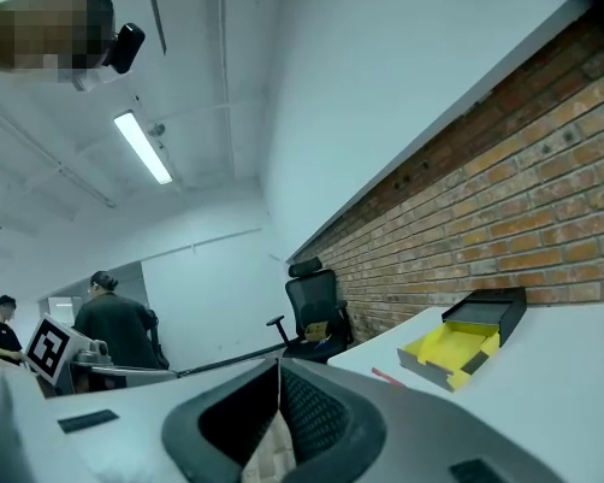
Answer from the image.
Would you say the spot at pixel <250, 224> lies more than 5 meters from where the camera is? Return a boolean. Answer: false
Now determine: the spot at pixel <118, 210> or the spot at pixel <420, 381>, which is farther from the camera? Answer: the spot at pixel <118, 210>
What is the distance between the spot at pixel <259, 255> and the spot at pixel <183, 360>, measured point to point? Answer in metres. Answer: about 2.14 meters
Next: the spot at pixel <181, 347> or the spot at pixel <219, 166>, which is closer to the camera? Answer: the spot at pixel <181, 347>
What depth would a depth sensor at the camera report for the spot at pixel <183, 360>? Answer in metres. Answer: about 2.14 meters
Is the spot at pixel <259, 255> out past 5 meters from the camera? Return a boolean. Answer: false
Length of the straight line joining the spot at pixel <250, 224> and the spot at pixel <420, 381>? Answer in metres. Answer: about 3.02 meters
